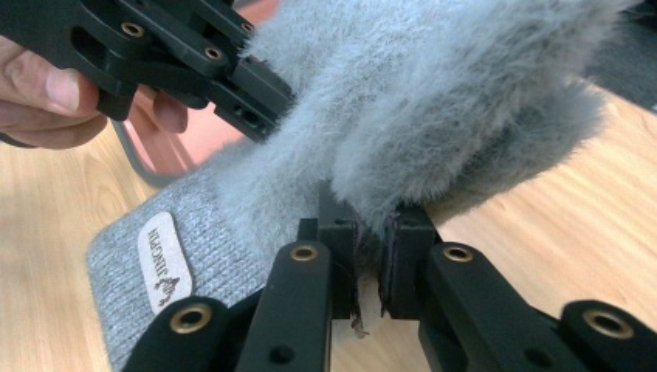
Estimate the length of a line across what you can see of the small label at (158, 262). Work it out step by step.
Actual size: about 1.5 cm
Opposite edges: (141, 268), (183, 256)
Size in pixels = sqrt((183 - 141)^2 + (268 - 256)^2) = 44 px
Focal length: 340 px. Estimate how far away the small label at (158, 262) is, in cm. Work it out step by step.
Distance from the camera = focal length * actual size / size in pixels = 340 * 1.5 / 44 = 11.6 cm
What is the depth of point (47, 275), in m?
0.286
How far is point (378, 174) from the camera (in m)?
0.082
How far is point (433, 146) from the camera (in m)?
0.077
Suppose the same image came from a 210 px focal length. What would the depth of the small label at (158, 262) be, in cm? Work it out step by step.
Distance from the camera = focal length * actual size / size in pixels = 210 * 1.5 / 44 = 7.2 cm
